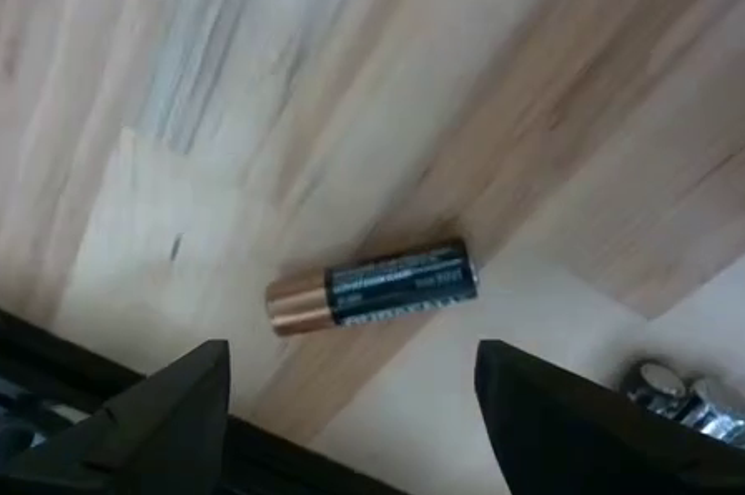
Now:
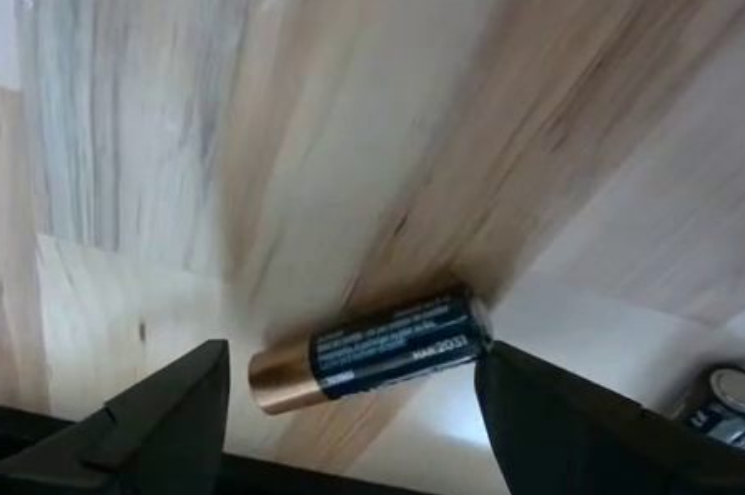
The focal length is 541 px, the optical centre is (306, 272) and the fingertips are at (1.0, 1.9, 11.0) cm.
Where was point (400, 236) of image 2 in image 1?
[423, 183]
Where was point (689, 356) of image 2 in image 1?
[627, 345]
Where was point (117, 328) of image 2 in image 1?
[154, 240]
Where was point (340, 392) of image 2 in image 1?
[347, 320]
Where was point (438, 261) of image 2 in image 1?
[447, 213]
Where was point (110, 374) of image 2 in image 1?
[129, 290]
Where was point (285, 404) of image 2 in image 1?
[295, 325]
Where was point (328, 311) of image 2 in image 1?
[347, 248]
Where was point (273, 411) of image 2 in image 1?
[283, 331]
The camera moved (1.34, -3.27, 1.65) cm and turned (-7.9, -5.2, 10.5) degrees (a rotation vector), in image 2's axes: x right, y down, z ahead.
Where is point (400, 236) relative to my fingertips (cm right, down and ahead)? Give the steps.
In image 1: (423, 183)
Lens distortion: small
With the camera's turn undone = (423, 183) rotated by (7.9, 5.2, -10.5) degrees = (454, 75)
Shift in y = 75 − 236 = -161 px
Pixels from centre = 75 − 272 = -197 px
Depth = (focal length × move down − pixels from centre × move ahead) ÷ shift = (541 × (-3.27) − (-197) × 1.65) ÷ (-161) = (-1769.07 − (-325.05)) ÷ (-161) = -1444.02 ÷ (-161) = 9.0 cm
Right of the camera = (x − centre x) × depth ÷ focal length = (400 − 306) × 9.0 ÷ 541 = 1.6 cm
Down from the camera = (y − centre y) × depth ÷ focal length = (236 − 272) × 9.0 ÷ 541 = -0.6 cm
Offset = (right, down, depth) − fingertips = (1.6, -0.6, 9.0) − (1.0, 1.9, 11.0) = (0.6, -2.5, -2.0) cm
Between the fingers? no
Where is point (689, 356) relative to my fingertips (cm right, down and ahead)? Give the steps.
In image 1: (627, 345)
Lens distortion: small
With the camera's turn undone = (627, 345) rotated by (7.9, 5.2, -10.5) degrees = (698, 205)
Shift in y = 205 − 356 = -151 px
Pixels from centre = 205 − 272 = -67 px
Depth = (focal length × move down − pixels from centre × move ahead) ÷ shift = (541 × (-3.27) − (-67) × 1.65) ÷ (-151) = (-1769.07 − (-110.55)) ÷ (-151) = -1658.52 ÷ (-151) = 11.0 cm
Right of the camera = (x − centre x) × depth ÷ focal length = (689 − 306) × 11.0 ÷ 541 = 7.8 cm
Down from the camera = (y − centre y) × depth ÷ focal length = (356 − 272) × 11.0 ÷ 541 = 1.7 cm
Offset = (right, down, depth) − fingertips = (7.8, 1.7, 11.0) − (1.0, 1.9, 11.0) = (6.8, -0.2, 0.0) cm
Between the fingers? no
